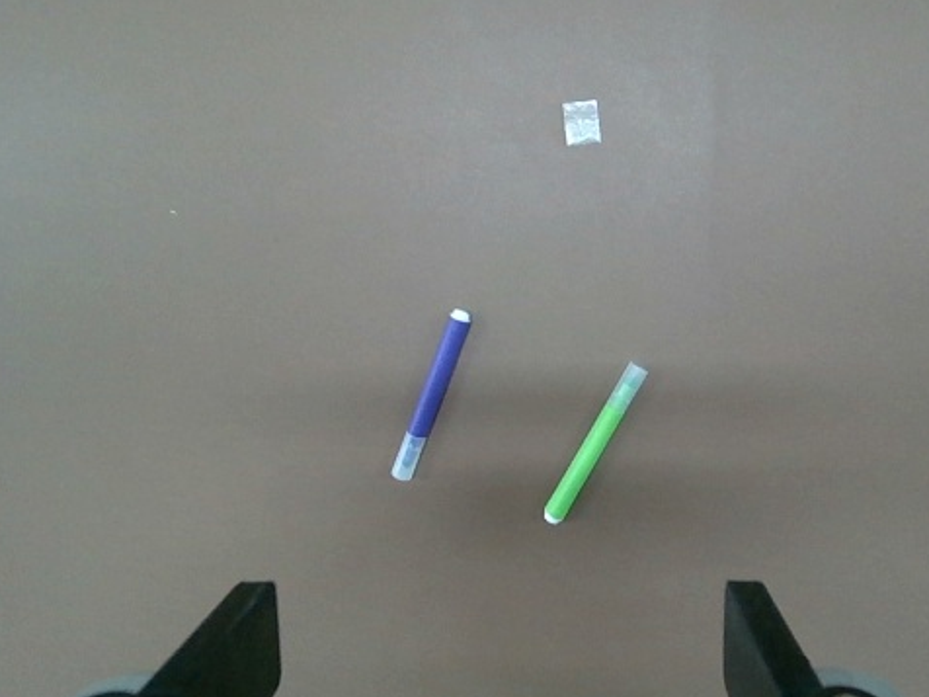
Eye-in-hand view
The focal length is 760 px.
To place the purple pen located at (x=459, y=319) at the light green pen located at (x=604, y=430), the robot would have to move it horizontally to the right in the image.
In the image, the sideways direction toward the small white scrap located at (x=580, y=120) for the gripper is right.
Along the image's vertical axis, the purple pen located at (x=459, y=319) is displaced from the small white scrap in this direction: down.
